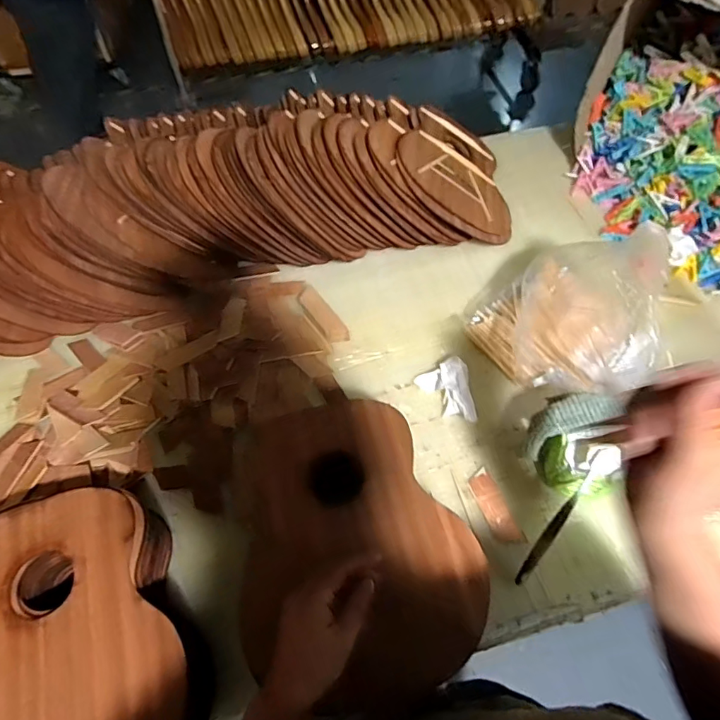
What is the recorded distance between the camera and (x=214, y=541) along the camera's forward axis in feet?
2.04

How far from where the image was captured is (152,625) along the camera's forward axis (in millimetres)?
471

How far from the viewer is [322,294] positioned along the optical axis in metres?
0.81

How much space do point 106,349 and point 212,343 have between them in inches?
6.70

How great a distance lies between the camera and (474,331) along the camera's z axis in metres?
0.76

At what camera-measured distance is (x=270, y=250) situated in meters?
0.77

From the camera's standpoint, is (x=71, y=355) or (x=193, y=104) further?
(x=193, y=104)

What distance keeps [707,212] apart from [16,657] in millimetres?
1152

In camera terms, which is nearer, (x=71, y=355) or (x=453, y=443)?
(x=453, y=443)

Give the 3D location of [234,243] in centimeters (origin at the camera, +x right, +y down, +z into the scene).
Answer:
(-19.1, -17.5, 75.7)

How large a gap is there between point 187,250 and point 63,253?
16.3 centimetres

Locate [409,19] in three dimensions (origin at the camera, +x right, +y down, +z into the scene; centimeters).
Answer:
(22.8, -156.9, 237.6)

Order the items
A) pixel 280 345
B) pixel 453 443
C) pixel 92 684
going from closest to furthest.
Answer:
pixel 92 684 → pixel 453 443 → pixel 280 345

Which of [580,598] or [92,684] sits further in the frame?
[580,598]

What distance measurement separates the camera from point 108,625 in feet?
1.55

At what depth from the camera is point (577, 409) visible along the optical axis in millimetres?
591

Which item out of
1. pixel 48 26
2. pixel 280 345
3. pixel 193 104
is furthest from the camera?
pixel 193 104

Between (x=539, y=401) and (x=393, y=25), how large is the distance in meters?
2.31

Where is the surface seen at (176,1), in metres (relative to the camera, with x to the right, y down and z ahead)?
(-0.774, -1.504, 2.146)

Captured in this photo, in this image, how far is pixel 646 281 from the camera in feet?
2.54

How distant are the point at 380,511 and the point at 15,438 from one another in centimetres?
52.3

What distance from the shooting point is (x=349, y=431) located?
57.5 centimetres

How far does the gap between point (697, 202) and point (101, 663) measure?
1097 mm
